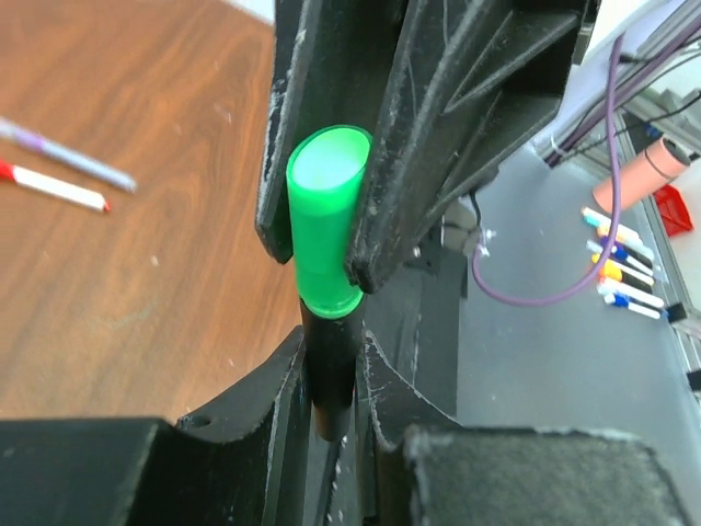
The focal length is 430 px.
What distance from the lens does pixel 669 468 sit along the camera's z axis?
0.50 meters

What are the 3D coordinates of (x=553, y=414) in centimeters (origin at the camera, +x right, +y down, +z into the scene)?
(21.8, 16.4, 47.0)

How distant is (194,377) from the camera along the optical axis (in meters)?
0.34

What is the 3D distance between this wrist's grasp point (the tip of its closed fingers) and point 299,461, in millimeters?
54

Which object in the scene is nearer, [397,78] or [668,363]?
[397,78]

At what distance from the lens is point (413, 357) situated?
0.43 meters

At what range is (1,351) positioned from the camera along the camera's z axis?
0.950ft

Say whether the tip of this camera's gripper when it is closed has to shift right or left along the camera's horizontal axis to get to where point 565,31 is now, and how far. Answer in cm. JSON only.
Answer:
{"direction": "right", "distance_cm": 5.7}

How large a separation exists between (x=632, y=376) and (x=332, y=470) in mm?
444

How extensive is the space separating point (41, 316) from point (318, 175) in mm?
327

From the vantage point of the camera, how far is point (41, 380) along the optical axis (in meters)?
0.29

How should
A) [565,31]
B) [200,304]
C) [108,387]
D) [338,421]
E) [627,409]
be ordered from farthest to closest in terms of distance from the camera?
[627,409] → [200,304] → [108,387] → [338,421] → [565,31]

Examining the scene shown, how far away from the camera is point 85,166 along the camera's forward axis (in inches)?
14.80

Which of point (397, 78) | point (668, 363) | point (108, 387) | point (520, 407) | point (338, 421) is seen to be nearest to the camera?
point (397, 78)

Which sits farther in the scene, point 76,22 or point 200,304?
point 76,22

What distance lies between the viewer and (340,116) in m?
0.10

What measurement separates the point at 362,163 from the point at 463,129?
0.109 feet

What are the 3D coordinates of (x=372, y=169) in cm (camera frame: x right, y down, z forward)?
(0.3, -1.8, 7.9)

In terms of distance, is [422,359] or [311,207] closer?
[311,207]

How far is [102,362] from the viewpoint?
0.31m

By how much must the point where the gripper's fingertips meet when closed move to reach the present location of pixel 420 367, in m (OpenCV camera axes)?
(0.070, 0.076, 0.277)

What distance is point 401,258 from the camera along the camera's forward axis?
3.59 inches

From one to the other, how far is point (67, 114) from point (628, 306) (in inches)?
29.21

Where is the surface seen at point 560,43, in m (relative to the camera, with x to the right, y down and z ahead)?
(0.051, -0.056, 0.106)

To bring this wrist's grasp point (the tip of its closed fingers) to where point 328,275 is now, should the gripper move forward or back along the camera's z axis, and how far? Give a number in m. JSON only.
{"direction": "back", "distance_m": 0.055}

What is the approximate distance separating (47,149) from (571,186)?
756mm

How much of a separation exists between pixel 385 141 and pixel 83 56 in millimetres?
512
